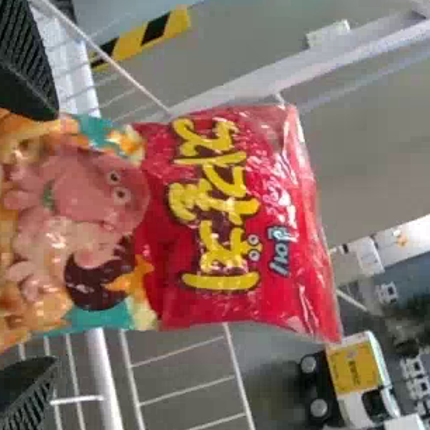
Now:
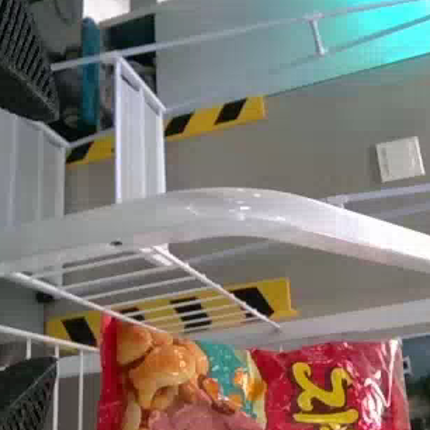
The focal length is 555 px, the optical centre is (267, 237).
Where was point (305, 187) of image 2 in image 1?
hidden
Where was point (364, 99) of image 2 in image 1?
out of view
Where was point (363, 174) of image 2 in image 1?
hidden
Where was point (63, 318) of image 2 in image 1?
hidden
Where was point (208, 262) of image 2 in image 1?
hidden
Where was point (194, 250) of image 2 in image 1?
hidden
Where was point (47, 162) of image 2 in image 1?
out of view
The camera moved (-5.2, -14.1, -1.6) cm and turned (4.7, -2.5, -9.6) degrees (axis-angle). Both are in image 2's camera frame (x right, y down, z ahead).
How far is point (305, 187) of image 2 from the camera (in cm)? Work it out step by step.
In image 1: hidden, so can't triangulate
Estimated depth ≈ 163.0 cm
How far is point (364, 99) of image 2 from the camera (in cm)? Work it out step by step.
In image 1: out of view, so can't triangulate
Estimated depth ≈ 167.7 cm
